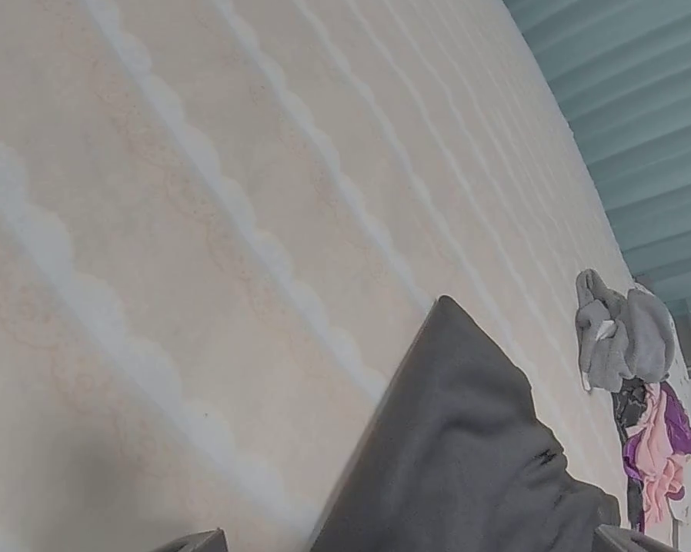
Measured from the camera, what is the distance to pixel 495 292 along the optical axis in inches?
13.21

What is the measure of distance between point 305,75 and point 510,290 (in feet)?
0.84

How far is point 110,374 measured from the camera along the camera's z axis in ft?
0.40

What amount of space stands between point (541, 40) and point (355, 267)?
5.159 feet

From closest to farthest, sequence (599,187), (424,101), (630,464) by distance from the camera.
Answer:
1. (424,101)
2. (630,464)
3. (599,187)

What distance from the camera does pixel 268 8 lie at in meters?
0.24

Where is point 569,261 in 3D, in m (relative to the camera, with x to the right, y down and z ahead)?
(0.340, -0.032, 0.560)

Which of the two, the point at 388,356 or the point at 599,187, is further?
the point at 599,187

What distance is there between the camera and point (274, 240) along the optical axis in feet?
0.62

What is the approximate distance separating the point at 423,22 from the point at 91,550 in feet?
1.75

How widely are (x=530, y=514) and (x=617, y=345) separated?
33.3 centimetres

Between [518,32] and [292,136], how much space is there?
1183 mm

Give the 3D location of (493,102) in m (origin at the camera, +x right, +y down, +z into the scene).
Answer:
(0.198, -0.249, 0.524)

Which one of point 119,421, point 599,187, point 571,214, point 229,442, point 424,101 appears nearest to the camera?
point 119,421

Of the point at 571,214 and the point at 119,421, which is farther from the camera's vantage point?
the point at 571,214

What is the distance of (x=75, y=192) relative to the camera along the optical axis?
13.3 centimetres

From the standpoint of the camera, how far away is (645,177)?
1312 millimetres

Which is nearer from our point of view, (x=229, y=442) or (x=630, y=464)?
(x=229, y=442)

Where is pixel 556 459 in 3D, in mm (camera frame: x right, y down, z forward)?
(172, 148, 275)

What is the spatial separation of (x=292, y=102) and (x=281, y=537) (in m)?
0.22

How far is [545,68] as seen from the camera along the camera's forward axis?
1.34 meters

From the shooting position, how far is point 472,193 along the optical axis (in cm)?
36.4

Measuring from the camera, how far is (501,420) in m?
0.24
